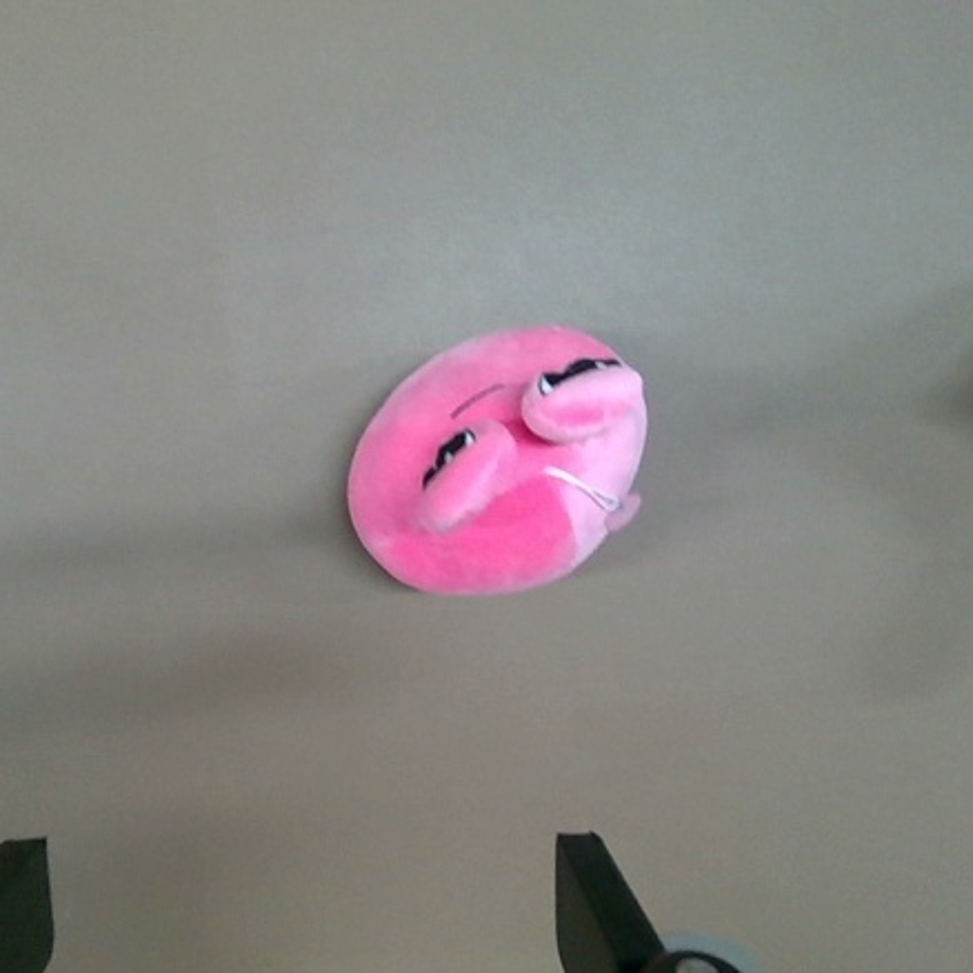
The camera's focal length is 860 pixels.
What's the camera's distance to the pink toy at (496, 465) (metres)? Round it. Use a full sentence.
The pink toy at (496, 465) lies at roughly 0.43 meters from the camera.
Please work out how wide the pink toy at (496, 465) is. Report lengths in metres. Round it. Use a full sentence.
In reality, the pink toy at (496, 465) is 0.17 meters wide.
